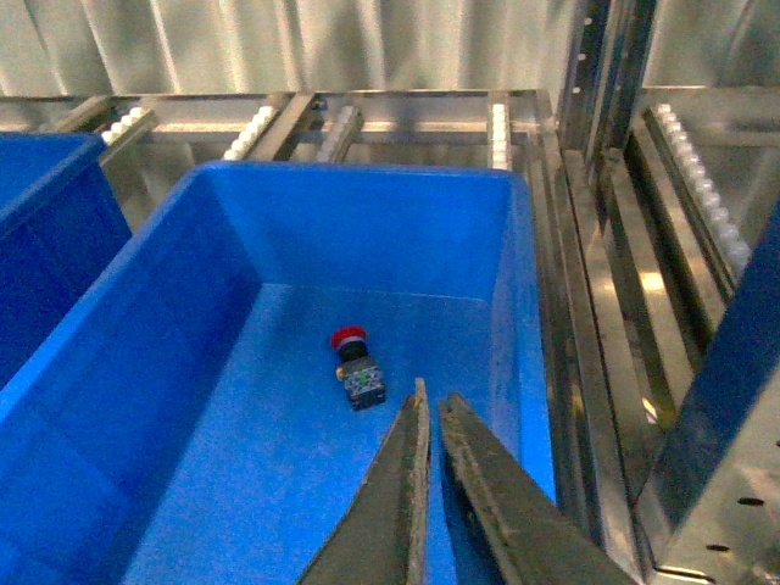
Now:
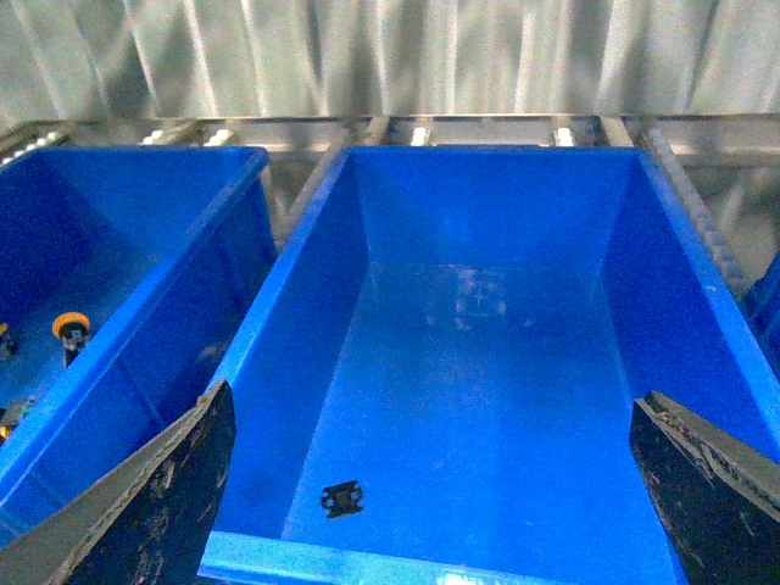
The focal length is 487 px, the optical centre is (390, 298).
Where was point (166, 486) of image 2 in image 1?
on the gripper
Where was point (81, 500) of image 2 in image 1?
on the gripper
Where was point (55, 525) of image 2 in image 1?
on the gripper
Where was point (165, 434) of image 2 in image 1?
on the gripper
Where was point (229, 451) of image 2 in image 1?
on the gripper
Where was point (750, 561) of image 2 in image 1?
on the gripper
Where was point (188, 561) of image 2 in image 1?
on the gripper
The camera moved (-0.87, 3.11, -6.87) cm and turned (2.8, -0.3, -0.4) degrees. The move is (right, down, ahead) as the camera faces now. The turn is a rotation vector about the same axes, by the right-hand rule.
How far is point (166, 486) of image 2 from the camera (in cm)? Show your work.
Same point in image 1: it moves with the camera, so can't triangulate
Depth by eye ≈ 7.5 cm
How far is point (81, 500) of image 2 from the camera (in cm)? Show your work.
Same point in image 1: it moves with the camera, so can't triangulate
Depth by eye ≈ 6.9 cm
